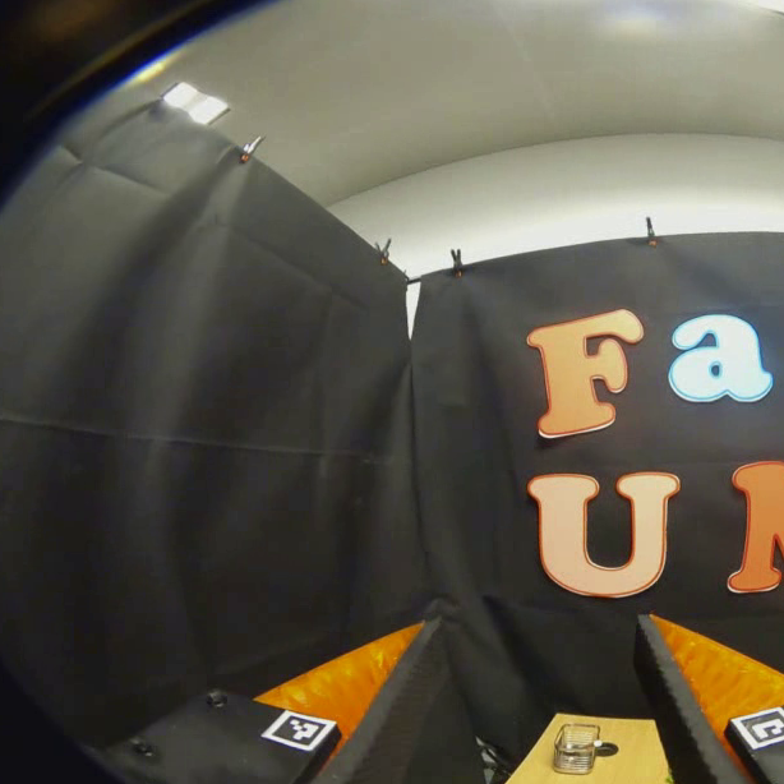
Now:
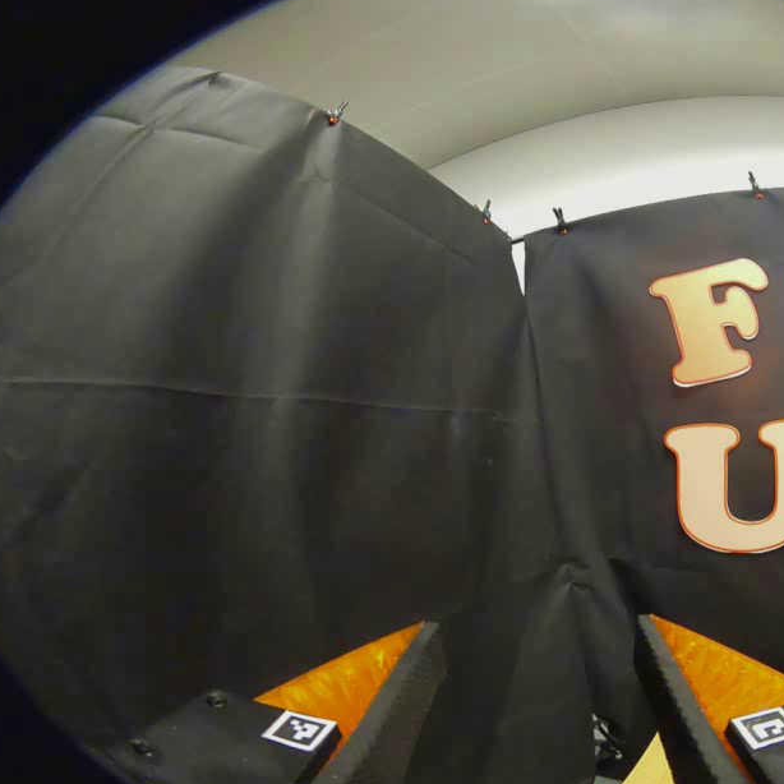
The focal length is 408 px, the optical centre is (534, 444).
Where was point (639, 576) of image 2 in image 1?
[508, 613]
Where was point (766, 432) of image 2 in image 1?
[624, 484]
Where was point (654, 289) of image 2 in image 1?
[531, 338]
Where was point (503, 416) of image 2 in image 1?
[374, 458]
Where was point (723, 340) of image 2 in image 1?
[590, 392]
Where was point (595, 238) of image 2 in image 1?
[486, 283]
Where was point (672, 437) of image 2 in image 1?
[535, 485]
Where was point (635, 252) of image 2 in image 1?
[519, 300]
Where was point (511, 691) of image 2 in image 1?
hidden
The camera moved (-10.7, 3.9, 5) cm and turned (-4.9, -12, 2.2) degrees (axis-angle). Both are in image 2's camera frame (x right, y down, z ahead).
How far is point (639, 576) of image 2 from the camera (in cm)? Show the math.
Match in image 1: (508, 613)
Lens distortion: too large to triangulate
Depth by eye ≈ 92.6 cm
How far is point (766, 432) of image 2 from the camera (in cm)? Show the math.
Match in image 1: (624, 484)
Lens distortion: too large to triangulate
Depth by eye ≈ 75.0 cm
